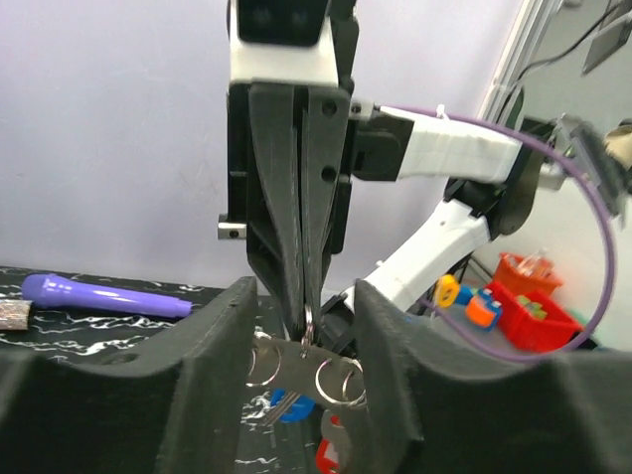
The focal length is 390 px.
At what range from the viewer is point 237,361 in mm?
131

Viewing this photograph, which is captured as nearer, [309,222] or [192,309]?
[309,222]

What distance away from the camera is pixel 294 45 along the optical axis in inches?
8.00

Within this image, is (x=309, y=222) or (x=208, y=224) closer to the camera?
(x=309, y=222)

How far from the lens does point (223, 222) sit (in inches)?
9.43

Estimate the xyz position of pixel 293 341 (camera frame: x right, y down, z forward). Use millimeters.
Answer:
(-10, 45, 169)

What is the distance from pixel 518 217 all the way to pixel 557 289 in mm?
2330

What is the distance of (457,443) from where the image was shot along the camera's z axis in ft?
0.208

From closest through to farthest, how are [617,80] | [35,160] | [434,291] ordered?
[35,160], [434,291], [617,80]

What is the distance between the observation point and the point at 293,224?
0.187m

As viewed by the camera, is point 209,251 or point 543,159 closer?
point 543,159

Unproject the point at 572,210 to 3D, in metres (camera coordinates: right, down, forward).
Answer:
(1.587, -0.166, 2.412)

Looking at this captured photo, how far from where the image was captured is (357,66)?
0.620 metres

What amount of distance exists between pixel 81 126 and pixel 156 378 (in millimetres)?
627

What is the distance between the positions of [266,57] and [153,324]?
1.633 ft

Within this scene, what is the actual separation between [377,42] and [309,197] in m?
0.516

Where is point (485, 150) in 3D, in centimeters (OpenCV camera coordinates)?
(17.5, -8.9, 40.4)

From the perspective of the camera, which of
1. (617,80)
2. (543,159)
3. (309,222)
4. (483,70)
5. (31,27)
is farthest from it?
(617,80)

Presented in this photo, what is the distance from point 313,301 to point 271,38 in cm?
13.4

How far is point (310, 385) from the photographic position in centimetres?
16.5

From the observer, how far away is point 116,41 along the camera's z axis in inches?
20.74

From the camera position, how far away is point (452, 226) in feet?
1.533

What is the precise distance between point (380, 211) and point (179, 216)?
366 millimetres
